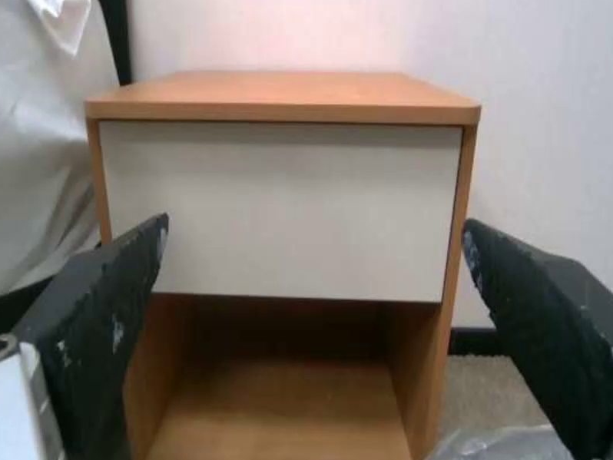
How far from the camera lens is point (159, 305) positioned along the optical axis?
530 mm

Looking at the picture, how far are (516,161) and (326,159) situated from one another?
0.493 metres

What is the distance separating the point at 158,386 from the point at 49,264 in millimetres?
223

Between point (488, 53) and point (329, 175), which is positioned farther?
point (488, 53)

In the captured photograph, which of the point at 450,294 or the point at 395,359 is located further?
the point at 395,359

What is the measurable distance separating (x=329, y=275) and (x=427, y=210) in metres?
0.113

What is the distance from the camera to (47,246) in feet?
1.228

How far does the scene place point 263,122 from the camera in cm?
35.4

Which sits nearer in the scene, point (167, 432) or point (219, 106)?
point (219, 106)

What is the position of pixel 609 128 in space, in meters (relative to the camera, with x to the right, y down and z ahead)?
(0.536, -0.135, 0.680)

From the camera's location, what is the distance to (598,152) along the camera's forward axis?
0.692m

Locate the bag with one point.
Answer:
(501, 449)

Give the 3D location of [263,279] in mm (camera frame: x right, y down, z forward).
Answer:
(-48, 40, 406)

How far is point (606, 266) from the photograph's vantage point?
0.755m

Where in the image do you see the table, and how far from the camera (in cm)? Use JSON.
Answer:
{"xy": [279, 194], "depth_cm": 37.8}

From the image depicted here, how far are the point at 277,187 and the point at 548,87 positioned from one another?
21.86 inches

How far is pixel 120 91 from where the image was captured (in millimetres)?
393

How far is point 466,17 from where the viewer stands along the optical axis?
2.073 feet

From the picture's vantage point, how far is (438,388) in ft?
1.476
